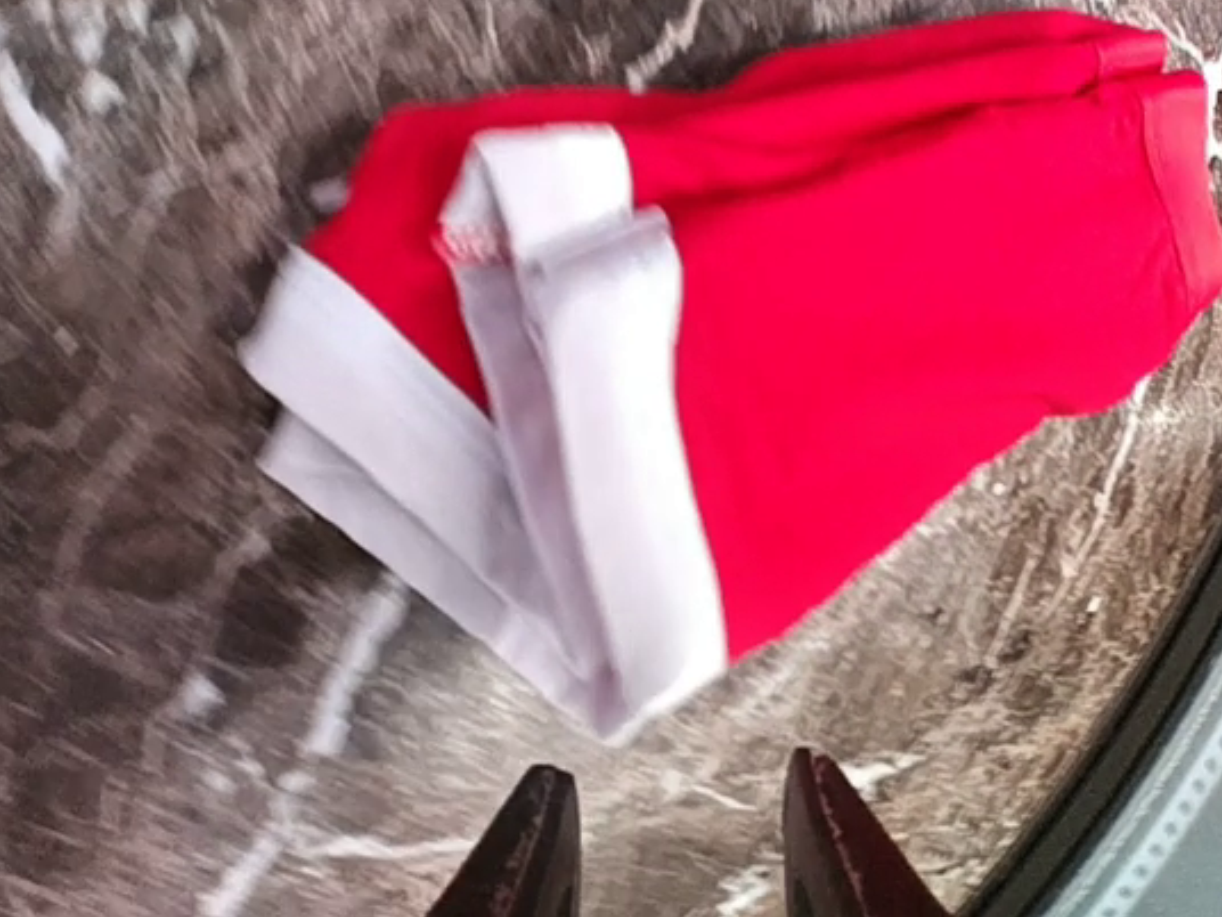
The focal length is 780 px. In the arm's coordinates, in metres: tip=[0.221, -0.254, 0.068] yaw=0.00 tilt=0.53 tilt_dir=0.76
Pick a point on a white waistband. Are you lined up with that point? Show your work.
White waistband: pixel (593, 445)
Where the gripper would land: (625, 721)
Offset right in the picture ≈ -0.005 m
Offset up in the picture ≈ 0.045 m
Picture right, in the arm's axes = (cos(yaw), sin(yaw)) = (cos(0.00), sin(0.00)) = (1.000, 0.000)
Picture up, in the arm's axes = (-sin(yaw), cos(yaw)) = (0.000, 1.000)
Move = offset right × picture right + offset up × picture up = -0.005 × (1.000, 0.000) + 0.045 × (0.000, 1.000) = (-0.005, 0.045) m
Target = tip + move = (0.221, -0.254) + (-0.005, 0.045) = (0.216, -0.209) m
Distance to move = √((-0.005)² + 0.045²) = 0.045 m
Lined up (within 0.02 m)? 0.045 ≥ 0.02, so no
